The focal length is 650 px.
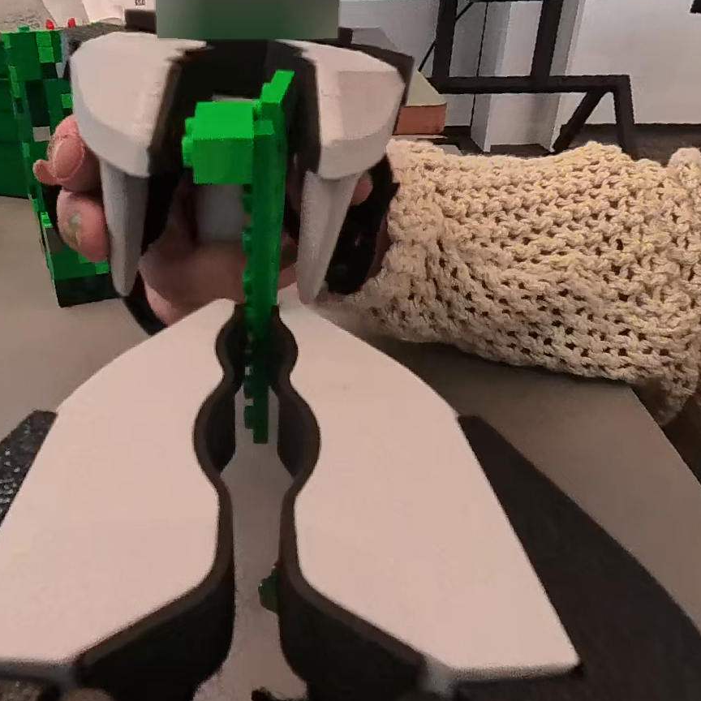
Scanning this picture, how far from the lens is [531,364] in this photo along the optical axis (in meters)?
0.32

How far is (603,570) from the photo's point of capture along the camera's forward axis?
0.08 meters

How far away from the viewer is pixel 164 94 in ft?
0.36

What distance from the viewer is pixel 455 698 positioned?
0.06m

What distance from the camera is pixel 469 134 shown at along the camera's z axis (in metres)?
4.12

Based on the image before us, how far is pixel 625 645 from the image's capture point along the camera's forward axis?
7.0cm

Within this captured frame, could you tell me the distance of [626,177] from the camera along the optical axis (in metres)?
0.29

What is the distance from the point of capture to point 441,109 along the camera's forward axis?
0.79 meters

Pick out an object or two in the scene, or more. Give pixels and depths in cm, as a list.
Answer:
- long green lego plate [260,334]: 12.4 cm
- green built column [36,83]: 33.4 cm
- bright green brick [218,144]: 10.1 cm

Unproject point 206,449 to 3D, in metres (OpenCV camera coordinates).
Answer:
(-0.022, 0.014, 0.091)
